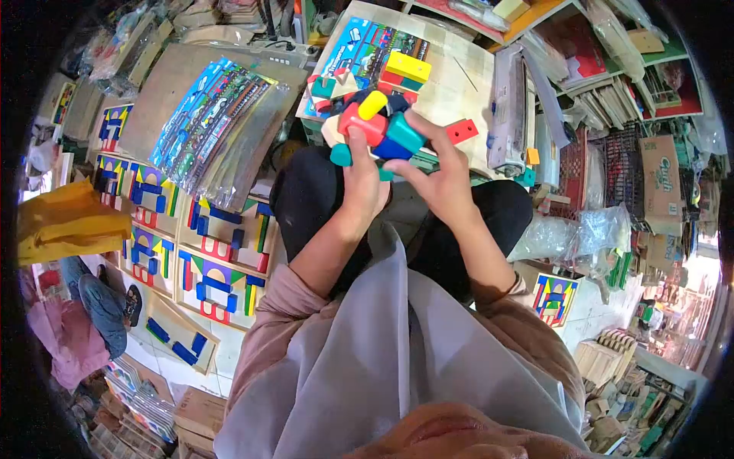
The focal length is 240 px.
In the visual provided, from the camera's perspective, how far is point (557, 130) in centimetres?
32.1

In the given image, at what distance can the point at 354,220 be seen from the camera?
0.30 metres

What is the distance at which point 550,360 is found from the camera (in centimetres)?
18.1

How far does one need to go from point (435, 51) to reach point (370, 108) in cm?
41.7

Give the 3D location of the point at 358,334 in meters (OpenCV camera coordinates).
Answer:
(-0.021, 0.109, 0.234)

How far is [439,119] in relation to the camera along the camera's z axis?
1.553 feet

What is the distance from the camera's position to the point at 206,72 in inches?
15.04

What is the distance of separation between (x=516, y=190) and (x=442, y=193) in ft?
0.78

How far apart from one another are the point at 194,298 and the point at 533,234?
123.8 cm

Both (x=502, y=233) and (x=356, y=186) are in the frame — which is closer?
(x=356, y=186)

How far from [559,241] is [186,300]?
4.429ft

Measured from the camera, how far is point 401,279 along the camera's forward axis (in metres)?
0.30

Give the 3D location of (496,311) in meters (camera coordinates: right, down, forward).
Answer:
(0.179, 0.118, 0.306)

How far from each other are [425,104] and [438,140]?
12.02 inches

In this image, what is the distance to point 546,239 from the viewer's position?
0.62 meters

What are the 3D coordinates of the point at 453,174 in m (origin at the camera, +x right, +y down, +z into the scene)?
(0.083, -0.063, 0.245)

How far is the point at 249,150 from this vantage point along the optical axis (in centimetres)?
47.2

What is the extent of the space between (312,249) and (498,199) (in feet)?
1.14

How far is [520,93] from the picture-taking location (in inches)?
16.76
